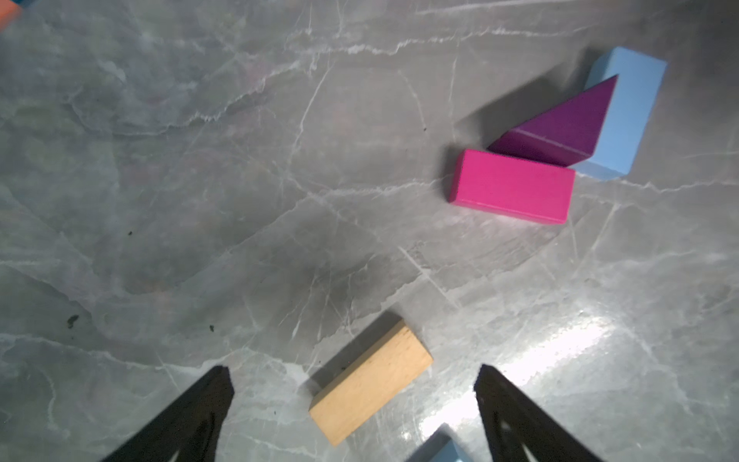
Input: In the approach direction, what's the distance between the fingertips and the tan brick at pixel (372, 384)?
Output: 1.3 inches
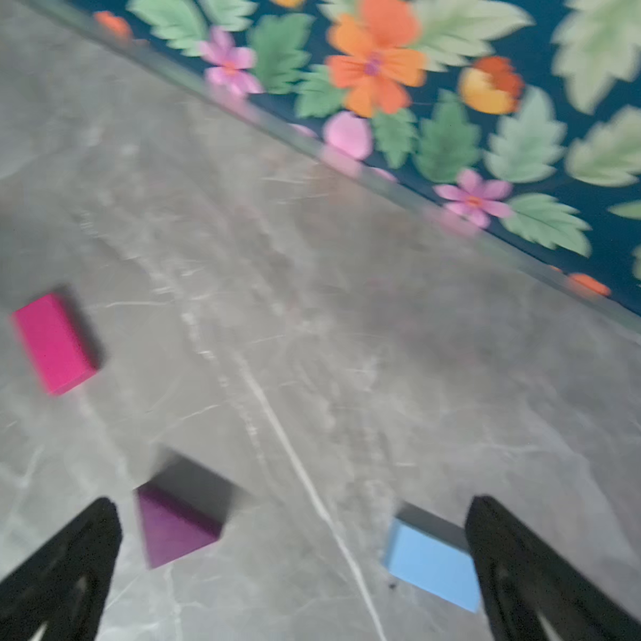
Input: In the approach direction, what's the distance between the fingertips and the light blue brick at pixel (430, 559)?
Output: 3.2 inches
